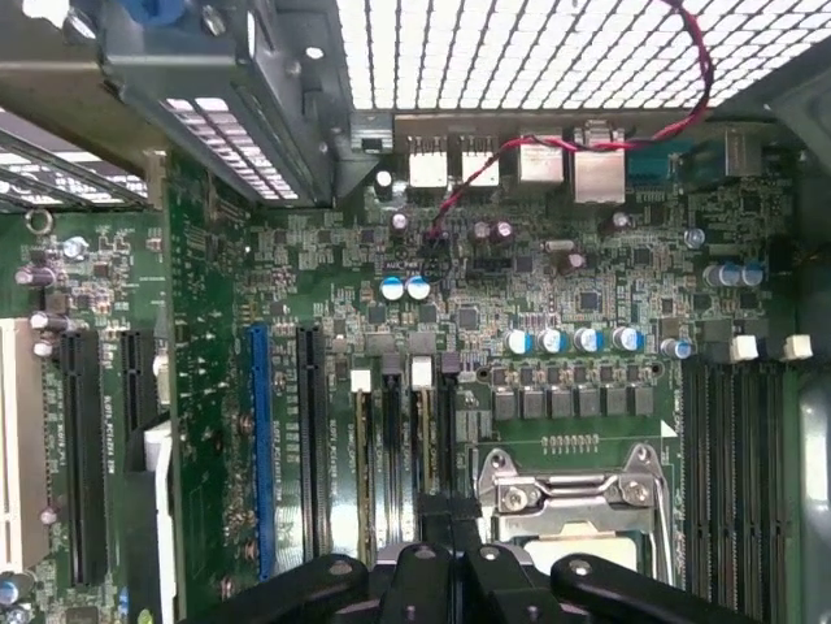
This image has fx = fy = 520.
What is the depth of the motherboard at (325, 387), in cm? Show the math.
True span ≈ 28.4 cm
Edges: (38, 390), (795, 384)
Span in pixels = √((795 - 38)² + (390 - 384)²) = 757 px
Depth = focal length × true span / span in pixels = 520 × 28.4 / 757 = 19.5 cm
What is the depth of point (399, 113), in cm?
15.5
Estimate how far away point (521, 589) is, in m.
0.098
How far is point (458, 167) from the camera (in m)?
0.180
